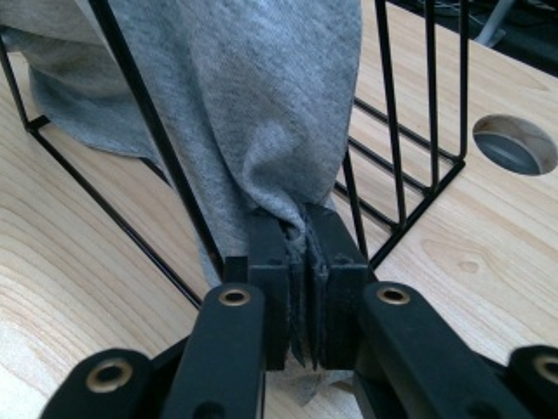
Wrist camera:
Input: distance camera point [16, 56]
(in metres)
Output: It's about 0.240 metres away.
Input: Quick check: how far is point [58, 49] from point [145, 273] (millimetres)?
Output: That's roughly 111 millimetres.
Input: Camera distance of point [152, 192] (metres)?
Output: Somewhere near 0.192 metres.
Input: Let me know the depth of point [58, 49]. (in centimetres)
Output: Point [58, 49] sits about 16.8 centimetres away.
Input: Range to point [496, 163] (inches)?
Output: 9.4 inches.
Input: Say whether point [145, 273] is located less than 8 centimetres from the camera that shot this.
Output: No.
